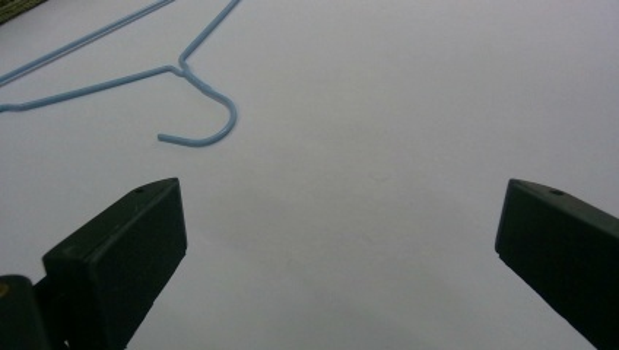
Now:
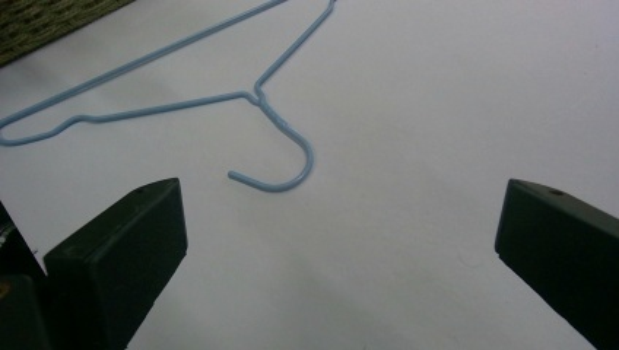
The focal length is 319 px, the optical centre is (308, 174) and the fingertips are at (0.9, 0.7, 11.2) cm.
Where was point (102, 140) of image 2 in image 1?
[30, 125]
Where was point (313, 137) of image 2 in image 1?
[236, 96]
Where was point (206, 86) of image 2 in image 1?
[132, 66]
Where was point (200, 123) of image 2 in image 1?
[129, 98]
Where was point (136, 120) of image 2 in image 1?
[64, 103]
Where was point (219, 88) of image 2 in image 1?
[145, 66]
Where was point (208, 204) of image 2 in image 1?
[139, 166]
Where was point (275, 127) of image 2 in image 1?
[200, 92]
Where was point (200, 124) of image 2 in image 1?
[129, 99]
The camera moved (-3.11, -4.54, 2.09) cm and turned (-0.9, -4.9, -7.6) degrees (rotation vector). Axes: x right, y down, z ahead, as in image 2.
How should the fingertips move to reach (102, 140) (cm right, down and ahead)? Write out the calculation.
Match in image 1: (30, 125)
Lens distortion: small
With the camera's turn undone = (30, 125) rotated by (0.9, 4.9, 7.6) degrees = (82, 91)
Disparity in y = 91 - 140 = -49 px
Pixels from centre = 91 - 174 = -83 px
Depth = (focal length × move down - pixels from centre × move ahead) / disparity = (319 × (-4.54) - (-83) × 2.09) / (-49) = (-1448.26 - (-173.47)) / (-49) = -1274.79 / (-49) = 26.0 cm
Right of the camera ≈ -17.0 cm
Down from the camera ≈ -2.8 cm
From the fingertips = (right, down, depth) - fingertips = (-17.0, -2.8, 26.0) - (0.9, 0.7, 11.2) = (-17.9, -3.5, 14.8) cm
If I closed now, would that point be between the fingertips? no
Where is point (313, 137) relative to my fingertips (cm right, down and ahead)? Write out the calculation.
Match in image 1: (236, 96)
Lens distortion: small
With the camera's turn undone = (236, 96) rotated by (0.9, 4.9, 7.6) degrees = (275, 85)
Disparity in y = 85 - 137 = -52 px
Pixels from centre = 85 - 174 = -89 px
Depth = (focal length × move down - pixels from centre × move ahead) / disparity = (319 × (-4.54) - (-89) × 2.09) / (-52) = (-1448.26 - (-186.01)) / (-52) = -1262.25 / (-52) = 24.3 cm
Right of the camera = (x - centre x) × depth / focal length = (313 - 308) × 24.3 / 319 = 0.4 cm
Down from the camera = (y - centre y) × depth / focal length = (137 - 174) × 24.3 / 319 = -2.8 cm
From the fingertips = (right, down, depth) - fingertips = (0.4, -2.8, 24.3) - (0.9, 0.7, 11.2) = (-0.5, -3.5, 13.1) cm
If I closed now, would that point be between the fingertips? no
